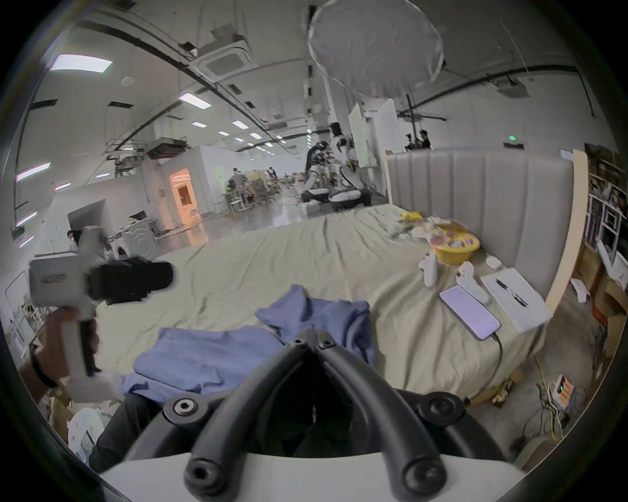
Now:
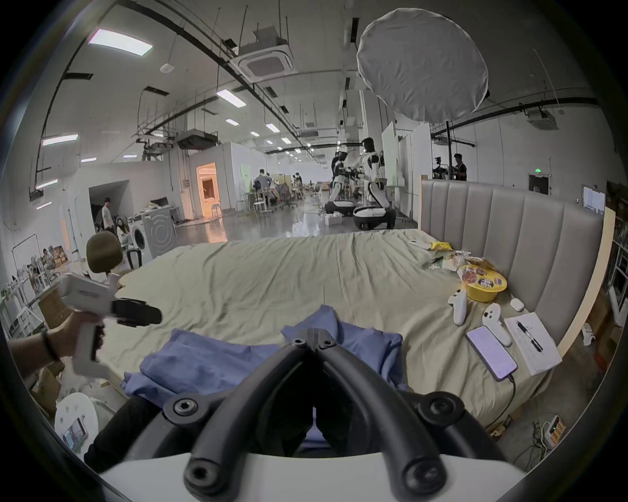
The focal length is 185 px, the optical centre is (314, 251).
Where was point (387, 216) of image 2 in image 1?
[363, 197]
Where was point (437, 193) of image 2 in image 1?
[402, 165]
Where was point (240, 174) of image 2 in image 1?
[214, 176]
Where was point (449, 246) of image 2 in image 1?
[420, 215]
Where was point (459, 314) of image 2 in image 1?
[430, 276]
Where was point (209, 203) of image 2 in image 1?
[187, 210]
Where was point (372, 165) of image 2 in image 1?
[341, 148]
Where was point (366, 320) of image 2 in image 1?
[335, 294]
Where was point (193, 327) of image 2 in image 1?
[177, 324]
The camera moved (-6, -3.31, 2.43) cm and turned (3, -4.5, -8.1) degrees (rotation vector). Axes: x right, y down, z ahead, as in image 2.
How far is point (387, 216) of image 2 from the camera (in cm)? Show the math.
Same point in image 1: (363, 197)
Lens distortion: small
Corrected for the turn = (363, 197) rotated by (-3, 4.5, 8.1) degrees = (385, 215)
Shift in x = 385 - 387 = -2 px, too small to triangulate
Estimated depth ≈ 282.7 cm
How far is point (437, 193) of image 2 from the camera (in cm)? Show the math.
Same point in image 1: (402, 165)
Lens distortion: too large to triangulate
Estimated depth ≈ 86.1 cm
